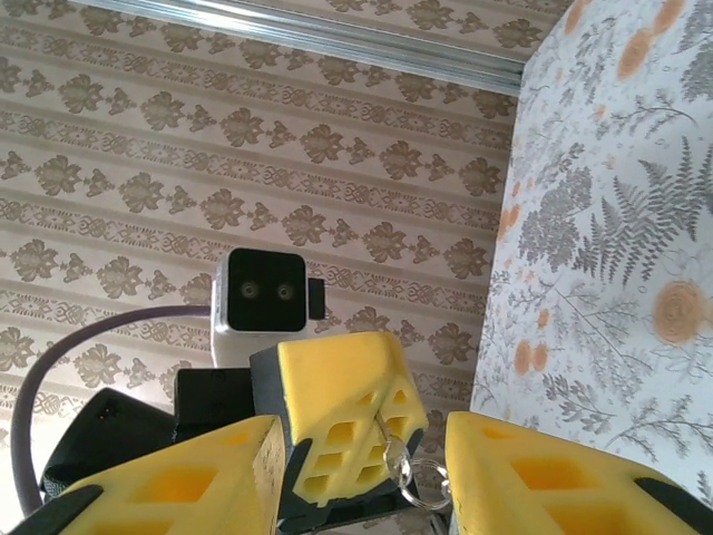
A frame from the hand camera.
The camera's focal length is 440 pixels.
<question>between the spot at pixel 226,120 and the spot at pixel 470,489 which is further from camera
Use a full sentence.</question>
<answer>Between the spot at pixel 470,489 and the spot at pixel 226,120, the one that lies farther from the camera is the spot at pixel 226,120.</answer>
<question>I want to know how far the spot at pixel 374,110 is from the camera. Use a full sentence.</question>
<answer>The distance from the camera to the spot at pixel 374,110 is 738 mm.</answer>
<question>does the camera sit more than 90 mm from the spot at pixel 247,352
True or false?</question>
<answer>true</answer>
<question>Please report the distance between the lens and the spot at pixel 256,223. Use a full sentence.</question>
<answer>The range from the camera to the spot at pixel 256,223 is 713 mm.</answer>
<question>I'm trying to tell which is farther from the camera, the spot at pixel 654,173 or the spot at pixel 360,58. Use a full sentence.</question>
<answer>Of the spot at pixel 654,173 and the spot at pixel 360,58, the one with the larger depth is the spot at pixel 360,58.</answer>
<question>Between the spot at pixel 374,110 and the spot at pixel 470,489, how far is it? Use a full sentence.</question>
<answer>In the real scene, the spot at pixel 470,489 and the spot at pixel 374,110 are separated by 729 mm, point to point.</answer>
